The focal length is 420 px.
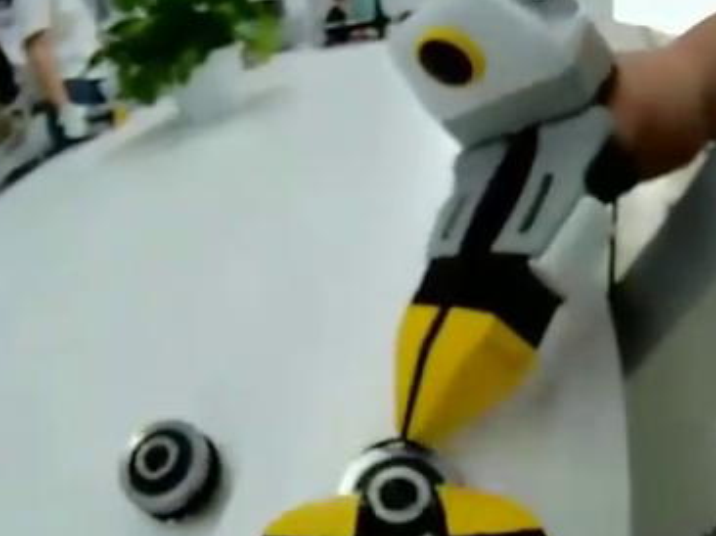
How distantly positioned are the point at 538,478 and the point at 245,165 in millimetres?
416

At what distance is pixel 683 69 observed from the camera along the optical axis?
133mm

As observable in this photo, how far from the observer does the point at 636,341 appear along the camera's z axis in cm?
19.3

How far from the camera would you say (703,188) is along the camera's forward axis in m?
0.154

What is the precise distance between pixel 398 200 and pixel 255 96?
0.635 metres

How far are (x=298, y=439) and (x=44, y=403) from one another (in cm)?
17.3

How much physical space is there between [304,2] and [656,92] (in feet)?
14.948

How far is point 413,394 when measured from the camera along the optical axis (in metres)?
0.135

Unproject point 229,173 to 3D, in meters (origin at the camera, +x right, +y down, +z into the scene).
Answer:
(-0.141, -0.105, 0.434)

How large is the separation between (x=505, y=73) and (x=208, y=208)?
0.302 metres

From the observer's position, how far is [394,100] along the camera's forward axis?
1.969ft

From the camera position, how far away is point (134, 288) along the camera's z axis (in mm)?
275

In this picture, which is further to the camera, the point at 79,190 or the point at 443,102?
the point at 79,190

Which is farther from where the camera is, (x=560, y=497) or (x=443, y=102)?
(x=443, y=102)

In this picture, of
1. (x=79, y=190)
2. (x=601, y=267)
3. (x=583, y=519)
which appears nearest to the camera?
(x=583, y=519)

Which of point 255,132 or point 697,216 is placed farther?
point 255,132

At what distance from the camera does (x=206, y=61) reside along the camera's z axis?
638mm

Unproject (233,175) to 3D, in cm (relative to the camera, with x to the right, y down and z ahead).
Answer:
(-13.3, -10.0, 42.4)

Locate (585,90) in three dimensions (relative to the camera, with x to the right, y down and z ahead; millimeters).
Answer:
(78, -64, 120)

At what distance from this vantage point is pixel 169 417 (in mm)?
178

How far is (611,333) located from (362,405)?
0.130 meters

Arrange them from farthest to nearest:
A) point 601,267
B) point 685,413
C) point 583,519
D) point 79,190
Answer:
point 79,190 → point 601,267 → point 685,413 → point 583,519

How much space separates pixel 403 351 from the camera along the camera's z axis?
0.148 m
